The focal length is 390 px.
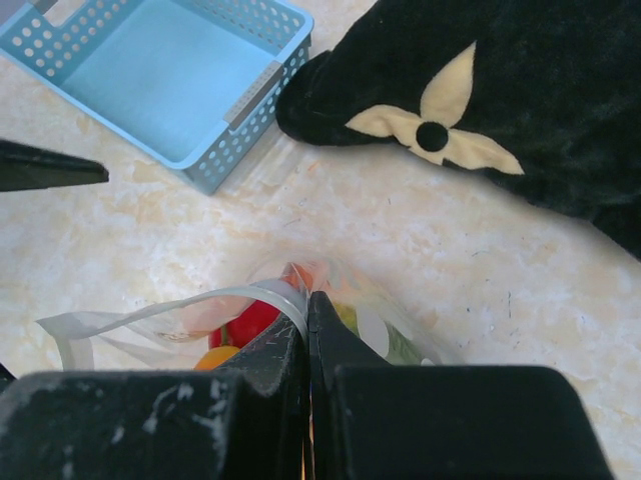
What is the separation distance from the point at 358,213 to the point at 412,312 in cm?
11.4

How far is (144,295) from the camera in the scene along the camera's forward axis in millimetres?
401

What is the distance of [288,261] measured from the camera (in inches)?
15.58

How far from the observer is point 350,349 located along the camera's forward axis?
0.289ft

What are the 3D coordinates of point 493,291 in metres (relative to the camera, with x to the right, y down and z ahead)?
(0.165, 0.046, 0.372)

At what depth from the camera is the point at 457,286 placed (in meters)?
0.38

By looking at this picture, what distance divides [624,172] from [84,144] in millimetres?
544

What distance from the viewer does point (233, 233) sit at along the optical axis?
0.41 metres

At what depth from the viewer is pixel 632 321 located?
35.4 centimetres

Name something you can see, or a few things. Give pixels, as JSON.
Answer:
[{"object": "zipper", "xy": [262, 291]}]

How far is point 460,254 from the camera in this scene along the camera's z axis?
386 millimetres

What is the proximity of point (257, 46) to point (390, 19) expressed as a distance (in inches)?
8.98

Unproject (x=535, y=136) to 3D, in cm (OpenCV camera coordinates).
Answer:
(16.9, -8.4, 30.6)

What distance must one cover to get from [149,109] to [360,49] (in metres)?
0.28

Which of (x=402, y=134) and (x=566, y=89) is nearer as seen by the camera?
(x=566, y=89)

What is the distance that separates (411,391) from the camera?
0.122ft

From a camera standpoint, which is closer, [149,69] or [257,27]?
[257,27]

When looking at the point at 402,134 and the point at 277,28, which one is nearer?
the point at 402,134
